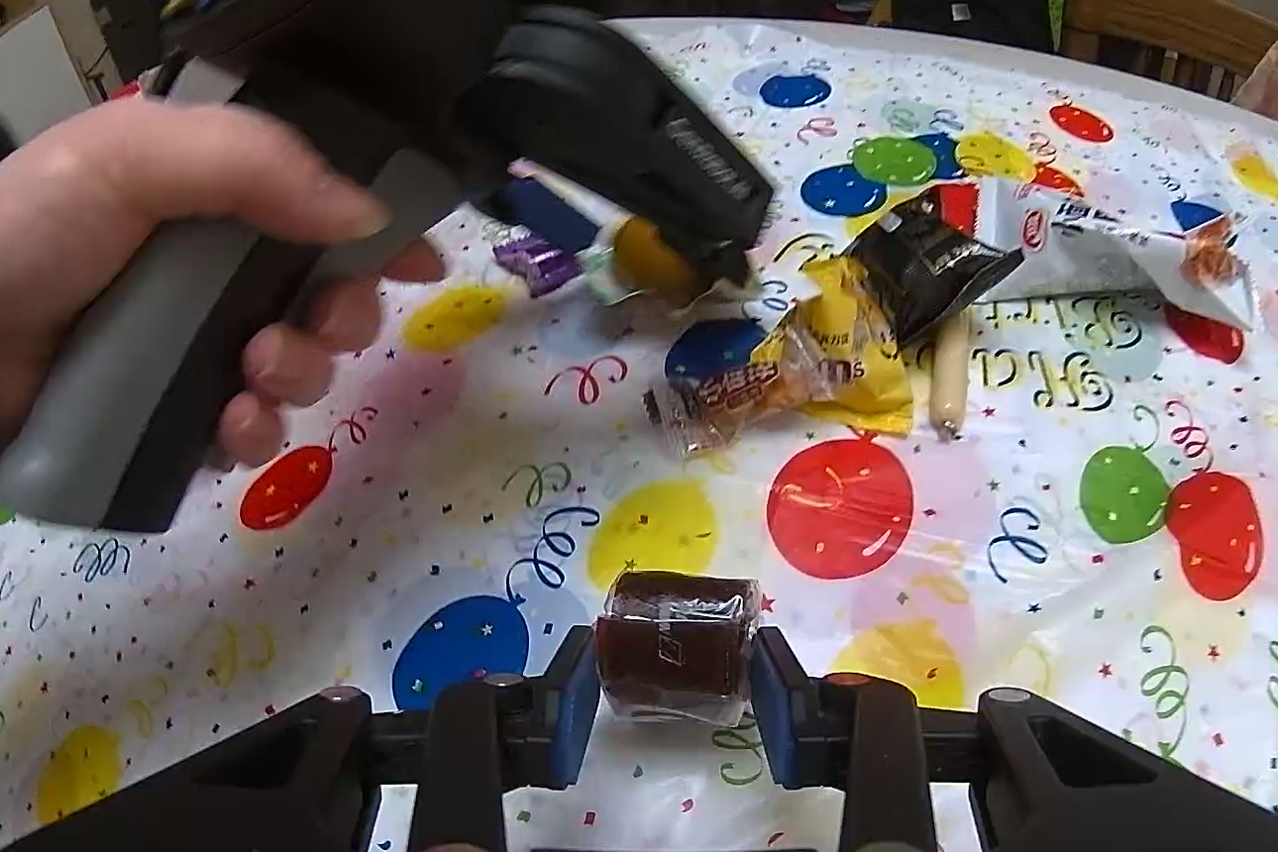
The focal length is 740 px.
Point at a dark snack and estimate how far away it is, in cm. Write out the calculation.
Pixel: (673, 640)
Opposite edges: (668, 717), (681, 575)
Apparent size = sqrt((681 - 668)^2 + (717 - 575)^2) = 143 px
True size ≈ 2.8 cm
Distance from the camera = focal length * true size / apparent size = 740 * 2.8 / 143 = 14.5 cm
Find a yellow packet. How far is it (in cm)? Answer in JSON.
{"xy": [860, 359], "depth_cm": 22.5}
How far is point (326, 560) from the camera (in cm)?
22.7
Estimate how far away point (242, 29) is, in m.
0.11
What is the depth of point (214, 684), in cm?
20.1
